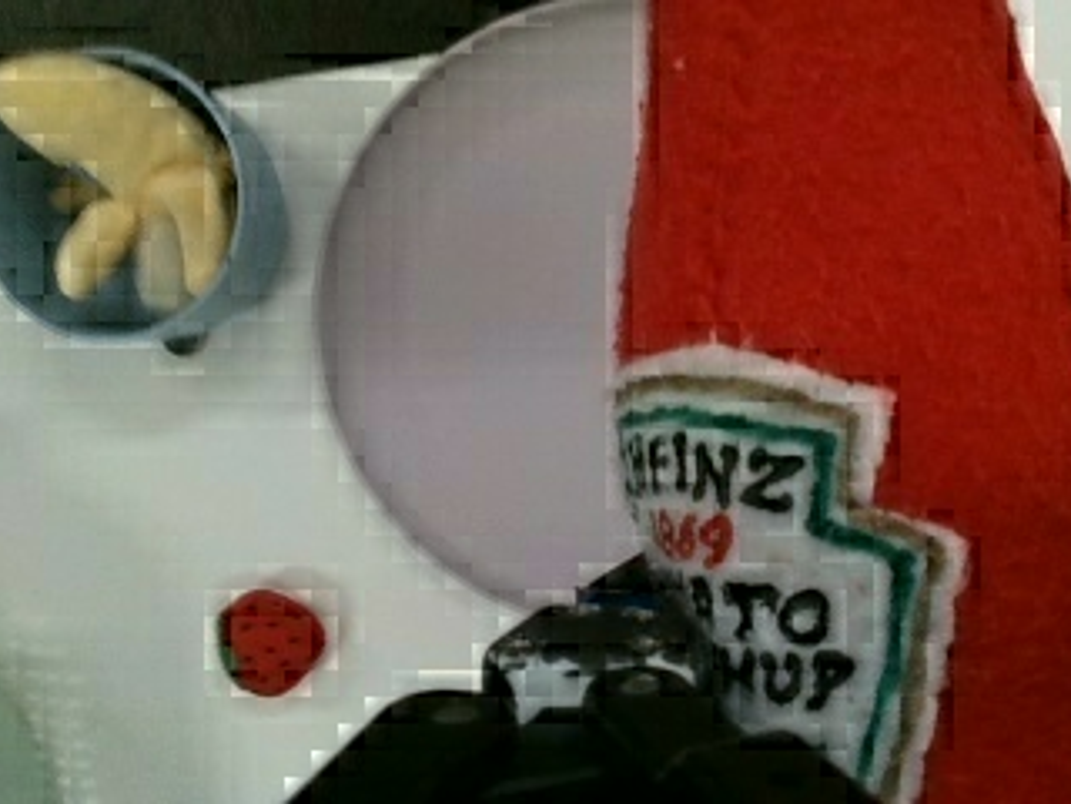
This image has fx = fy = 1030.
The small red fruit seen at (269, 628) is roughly 4cm across.
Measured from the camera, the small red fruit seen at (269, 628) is 43cm away.
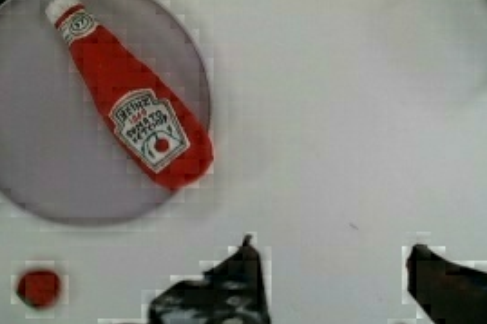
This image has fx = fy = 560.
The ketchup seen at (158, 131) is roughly 6cm across.
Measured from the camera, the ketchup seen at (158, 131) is 50cm away.
